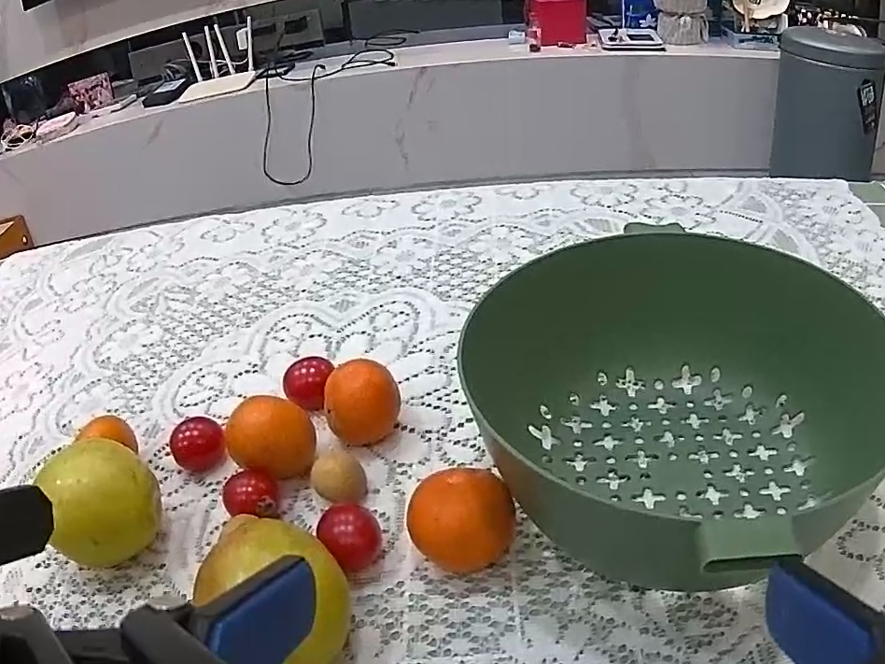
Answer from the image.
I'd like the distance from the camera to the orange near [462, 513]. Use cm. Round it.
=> Estimated at 28 centimeters.
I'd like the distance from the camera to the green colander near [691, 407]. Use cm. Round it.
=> Estimated at 37 centimeters.
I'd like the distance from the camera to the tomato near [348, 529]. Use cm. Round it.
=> Estimated at 29 centimeters.
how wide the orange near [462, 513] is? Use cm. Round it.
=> Just about 5 centimeters.
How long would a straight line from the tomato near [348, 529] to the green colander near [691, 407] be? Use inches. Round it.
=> They're about 8 inches apart.
